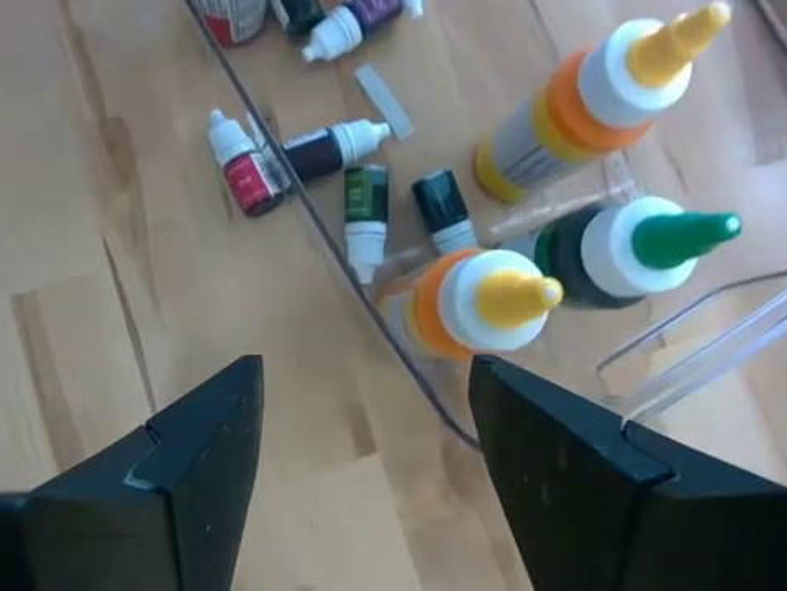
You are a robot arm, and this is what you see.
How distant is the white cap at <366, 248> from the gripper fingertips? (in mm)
122 mm.
